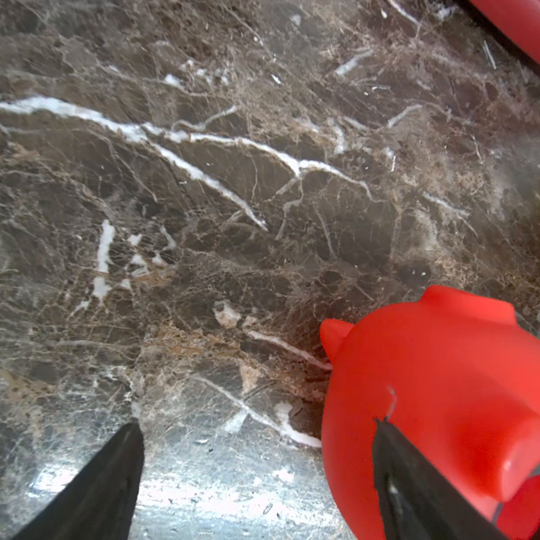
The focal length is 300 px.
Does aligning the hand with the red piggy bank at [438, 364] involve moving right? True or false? true
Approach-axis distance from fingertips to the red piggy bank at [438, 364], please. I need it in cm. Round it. around 2 cm
